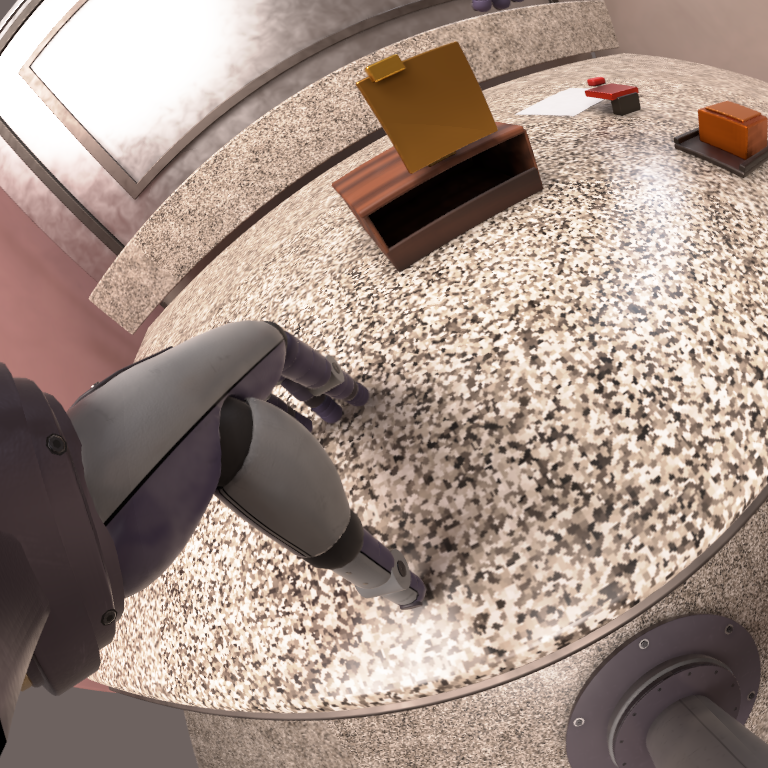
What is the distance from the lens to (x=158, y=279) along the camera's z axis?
2.994ft

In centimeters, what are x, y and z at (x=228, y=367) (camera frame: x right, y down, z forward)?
(-4.2, -0.4, 8.3)

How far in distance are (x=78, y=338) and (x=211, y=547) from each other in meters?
1.31

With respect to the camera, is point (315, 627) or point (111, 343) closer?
point (315, 627)

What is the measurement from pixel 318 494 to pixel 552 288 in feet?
0.68

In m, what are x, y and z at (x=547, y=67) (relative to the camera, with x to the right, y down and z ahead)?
(0.990, -1.916, 1.171)

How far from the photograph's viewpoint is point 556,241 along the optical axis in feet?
0.75

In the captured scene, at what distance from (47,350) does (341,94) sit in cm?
130.8

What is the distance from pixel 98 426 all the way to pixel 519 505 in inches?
6.60

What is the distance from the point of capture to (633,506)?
0.12 metres

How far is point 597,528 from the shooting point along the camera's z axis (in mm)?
123

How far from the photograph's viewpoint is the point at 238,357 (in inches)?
3.52

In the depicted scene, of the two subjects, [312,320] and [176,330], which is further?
[176,330]

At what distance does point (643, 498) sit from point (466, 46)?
1.25m

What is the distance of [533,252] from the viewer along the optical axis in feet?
0.77

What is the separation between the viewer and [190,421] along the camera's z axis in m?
0.06

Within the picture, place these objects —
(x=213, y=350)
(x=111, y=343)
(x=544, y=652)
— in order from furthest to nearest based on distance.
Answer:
(x=111, y=343) > (x=544, y=652) > (x=213, y=350)

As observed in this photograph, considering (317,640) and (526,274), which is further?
(526,274)

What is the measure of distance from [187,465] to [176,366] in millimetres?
26

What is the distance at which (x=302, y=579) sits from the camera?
0.18 meters

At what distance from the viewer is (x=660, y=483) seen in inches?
4.54

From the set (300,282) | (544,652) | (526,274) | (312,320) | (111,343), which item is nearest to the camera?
(544,652)

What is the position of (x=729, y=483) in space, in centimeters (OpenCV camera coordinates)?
(16.7, 4.8, 9.2)
